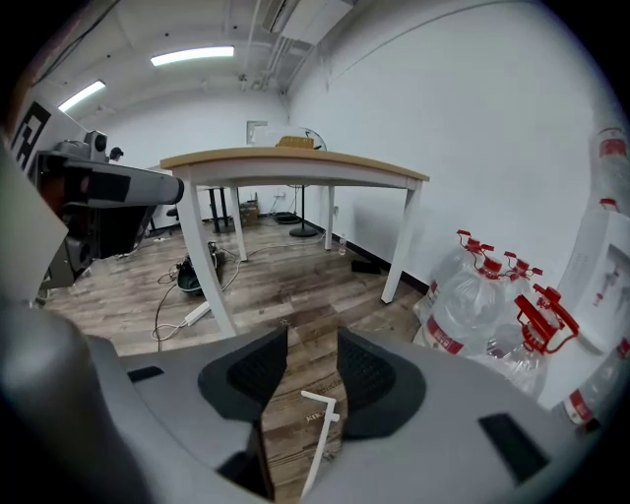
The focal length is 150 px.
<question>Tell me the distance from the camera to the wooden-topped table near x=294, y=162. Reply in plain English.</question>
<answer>Depth: 37.5 cm.</answer>
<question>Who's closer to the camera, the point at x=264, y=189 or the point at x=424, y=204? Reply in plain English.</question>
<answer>Should be the point at x=424, y=204.</answer>
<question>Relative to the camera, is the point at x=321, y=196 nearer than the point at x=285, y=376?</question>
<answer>no</answer>
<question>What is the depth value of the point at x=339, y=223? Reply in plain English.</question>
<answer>176.9 cm or so.</answer>
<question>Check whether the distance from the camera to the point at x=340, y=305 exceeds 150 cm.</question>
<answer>no</answer>
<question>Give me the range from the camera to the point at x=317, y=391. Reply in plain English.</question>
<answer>43.0 cm or so.</answer>
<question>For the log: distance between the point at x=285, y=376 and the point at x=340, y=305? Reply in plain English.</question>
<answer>It comes to 49.2 cm.</answer>
